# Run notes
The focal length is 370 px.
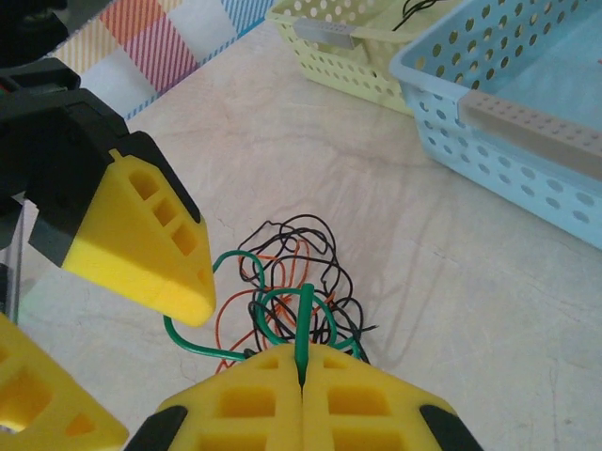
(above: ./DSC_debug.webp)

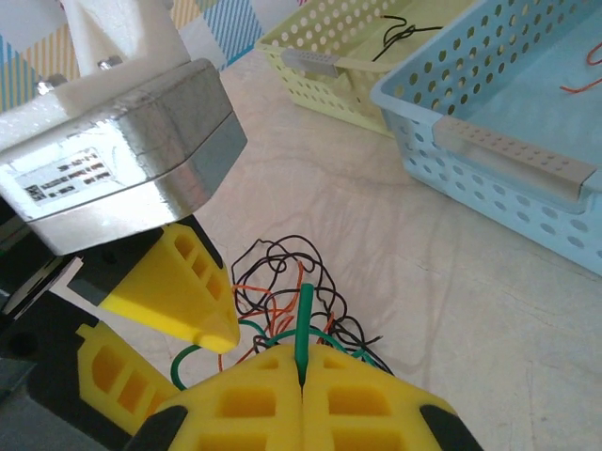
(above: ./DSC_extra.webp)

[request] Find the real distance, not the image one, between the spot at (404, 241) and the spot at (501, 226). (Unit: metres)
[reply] 0.063 metres.
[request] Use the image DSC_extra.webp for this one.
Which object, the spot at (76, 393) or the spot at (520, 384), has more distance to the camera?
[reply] The spot at (520, 384).
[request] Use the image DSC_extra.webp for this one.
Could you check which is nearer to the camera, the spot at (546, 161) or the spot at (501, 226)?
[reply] The spot at (546, 161).
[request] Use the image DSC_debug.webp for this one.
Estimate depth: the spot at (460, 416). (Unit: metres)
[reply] 0.178 metres.
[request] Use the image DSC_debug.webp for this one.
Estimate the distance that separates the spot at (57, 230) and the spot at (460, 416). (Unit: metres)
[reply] 0.195 metres.
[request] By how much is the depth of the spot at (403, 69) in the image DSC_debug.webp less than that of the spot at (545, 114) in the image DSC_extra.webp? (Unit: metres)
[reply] 0.063 metres.
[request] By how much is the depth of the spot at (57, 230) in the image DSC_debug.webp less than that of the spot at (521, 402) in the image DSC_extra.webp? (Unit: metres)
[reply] 0.046 metres.
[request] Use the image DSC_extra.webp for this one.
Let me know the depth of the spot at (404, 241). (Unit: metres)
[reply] 0.266 metres.
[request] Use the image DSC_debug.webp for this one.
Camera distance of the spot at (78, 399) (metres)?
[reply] 0.082 metres.
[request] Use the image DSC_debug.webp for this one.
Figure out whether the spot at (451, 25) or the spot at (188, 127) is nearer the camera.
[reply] The spot at (451, 25).
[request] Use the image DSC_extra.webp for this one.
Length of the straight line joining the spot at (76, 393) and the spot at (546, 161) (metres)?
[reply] 0.193 metres.
